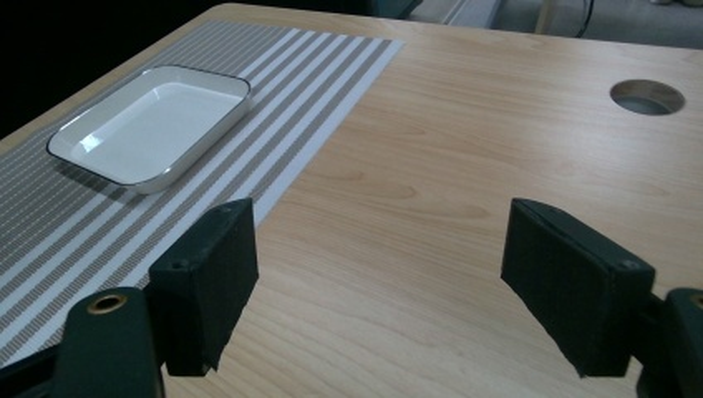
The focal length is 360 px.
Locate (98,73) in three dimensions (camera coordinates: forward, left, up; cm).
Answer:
(49.1, 34.6, 17.2)

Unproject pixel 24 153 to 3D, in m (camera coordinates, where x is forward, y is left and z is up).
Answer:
(0.348, 0.317, 0.044)

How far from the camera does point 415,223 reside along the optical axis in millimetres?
235

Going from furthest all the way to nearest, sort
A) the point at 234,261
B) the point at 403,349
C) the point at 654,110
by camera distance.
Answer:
1. the point at 654,110
2. the point at 403,349
3. the point at 234,261

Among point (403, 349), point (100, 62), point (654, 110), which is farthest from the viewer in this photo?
point (100, 62)

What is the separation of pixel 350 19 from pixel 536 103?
0.258 m

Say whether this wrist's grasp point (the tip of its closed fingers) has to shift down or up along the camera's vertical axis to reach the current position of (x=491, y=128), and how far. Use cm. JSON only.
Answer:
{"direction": "up", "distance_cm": 6.2}

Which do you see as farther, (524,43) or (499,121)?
(524,43)

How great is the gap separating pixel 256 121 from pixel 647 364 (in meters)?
0.317

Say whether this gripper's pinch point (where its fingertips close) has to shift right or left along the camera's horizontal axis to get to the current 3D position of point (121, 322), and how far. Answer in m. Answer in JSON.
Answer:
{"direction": "left", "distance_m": 0.046}

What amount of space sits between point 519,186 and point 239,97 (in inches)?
10.53

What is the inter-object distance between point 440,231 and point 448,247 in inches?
0.52

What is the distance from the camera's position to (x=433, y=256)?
218 mm

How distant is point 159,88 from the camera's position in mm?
391

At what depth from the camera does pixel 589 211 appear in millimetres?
224

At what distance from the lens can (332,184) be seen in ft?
0.876

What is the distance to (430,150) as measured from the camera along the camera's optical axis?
27.8 cm

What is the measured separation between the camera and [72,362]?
0.050 metres

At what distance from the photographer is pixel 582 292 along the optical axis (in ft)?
0.224

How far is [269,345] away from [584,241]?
6.68 inches

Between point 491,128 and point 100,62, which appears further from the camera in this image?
point 100,62

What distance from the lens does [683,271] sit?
0.192 m

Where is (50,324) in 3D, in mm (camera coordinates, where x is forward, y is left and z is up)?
(221, 186, -78)

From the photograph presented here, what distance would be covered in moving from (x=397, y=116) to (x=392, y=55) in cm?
10.4

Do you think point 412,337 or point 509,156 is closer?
point 412,337

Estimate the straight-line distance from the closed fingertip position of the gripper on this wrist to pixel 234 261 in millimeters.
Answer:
48

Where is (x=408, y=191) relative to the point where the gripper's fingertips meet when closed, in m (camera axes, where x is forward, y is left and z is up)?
(0.141, -0.032, 0.012)
